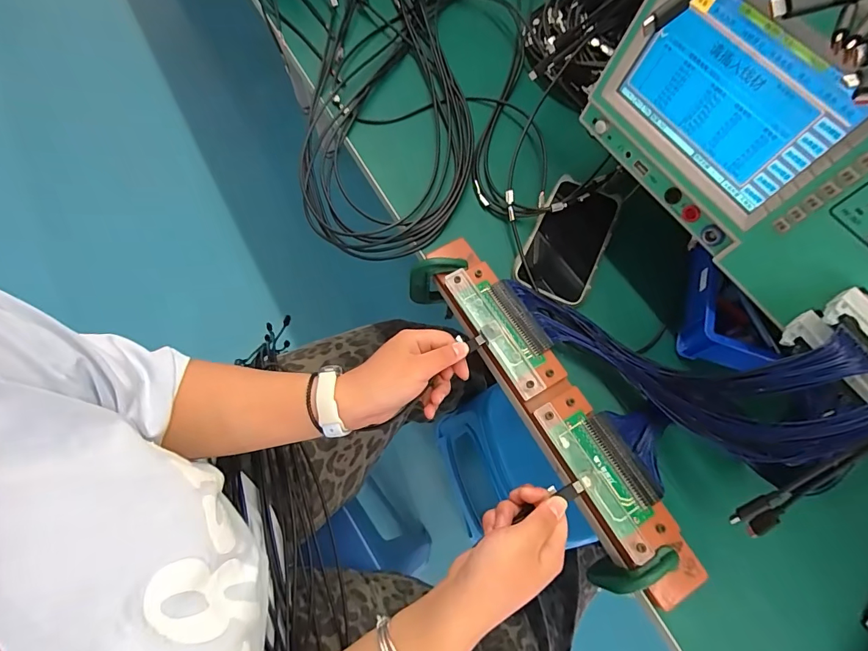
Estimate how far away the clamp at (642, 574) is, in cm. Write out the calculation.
Edges: (587, 577), (679, 561)
Real size ≈ 7.8 cm
Size in the image = √((679 - 587)² + (577 - 561)²) = 93 px
Focal length ≈ 430 px
Distance = focal length · real size / size in the image = 430 · 7.8 / 93 = 36.1 cm
